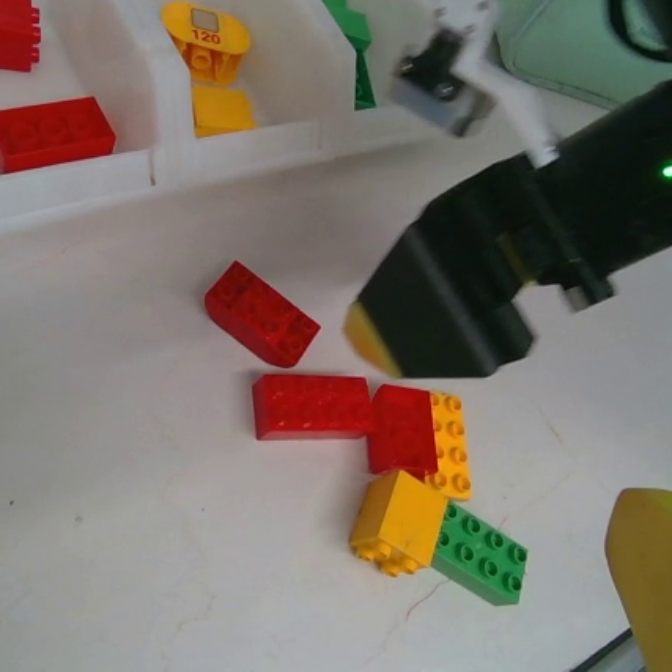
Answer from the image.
Taken left-right from the claw, the green brick is located 10.2cm to the right.
The gripper's remaining advance to be level with the green brick is 17.2cm.
In the wrist view, the vertical jog that puts the tool tip in line with the green brick is 19.8cm down.
